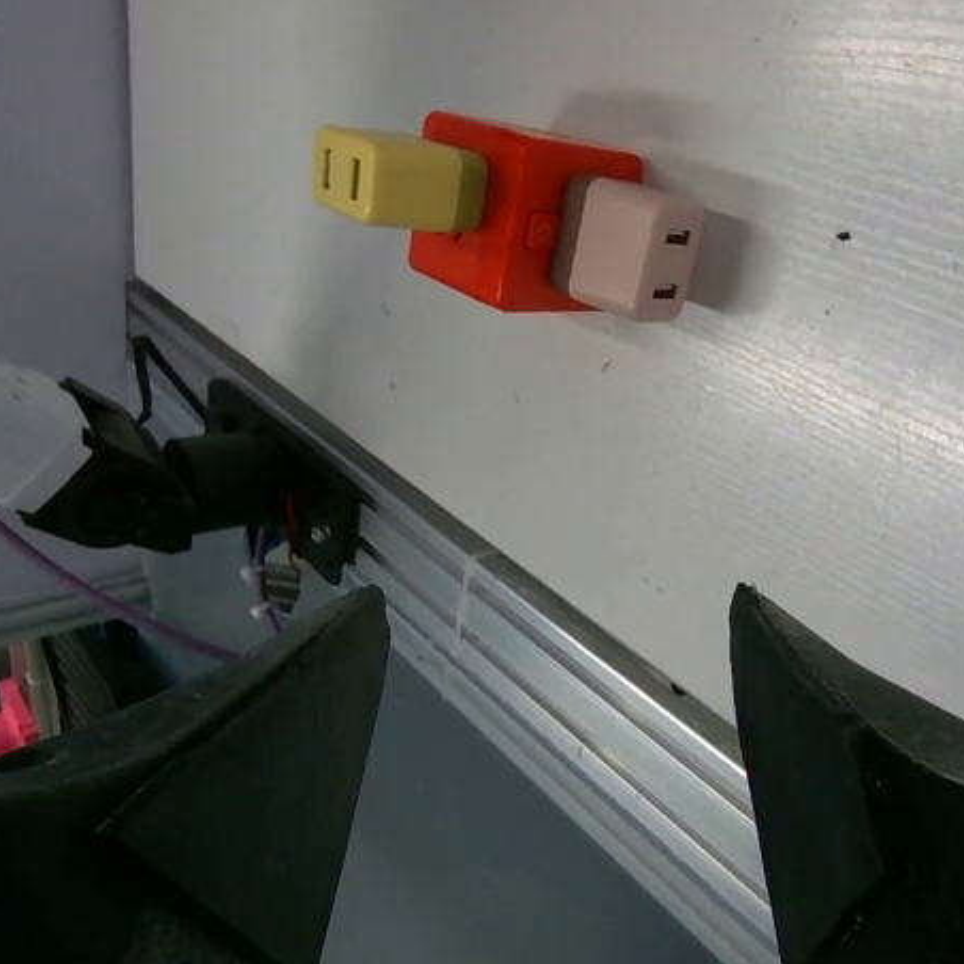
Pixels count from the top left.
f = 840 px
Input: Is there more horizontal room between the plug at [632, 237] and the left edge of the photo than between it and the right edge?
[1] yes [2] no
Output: [1] yes
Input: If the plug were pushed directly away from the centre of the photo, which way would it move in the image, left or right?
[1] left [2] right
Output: [2] right
